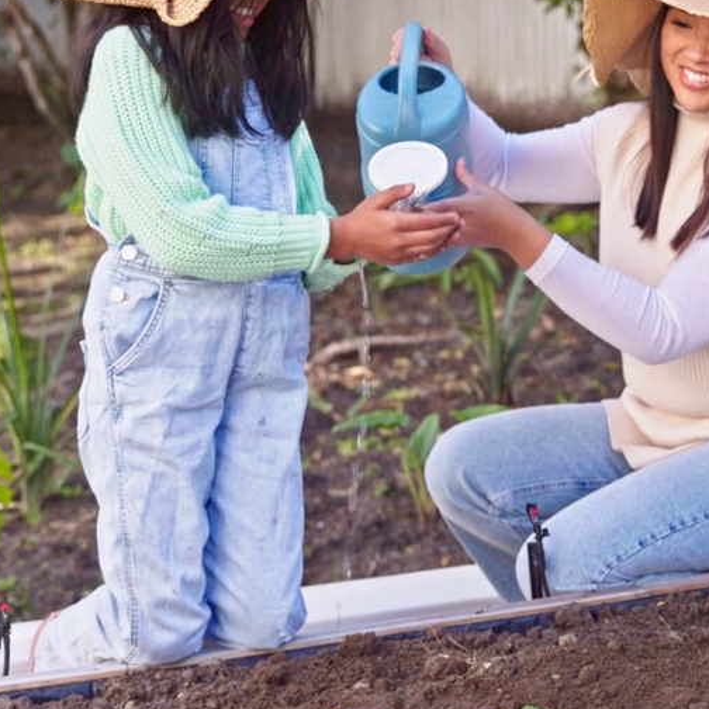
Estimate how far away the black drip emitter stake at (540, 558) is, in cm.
246.7
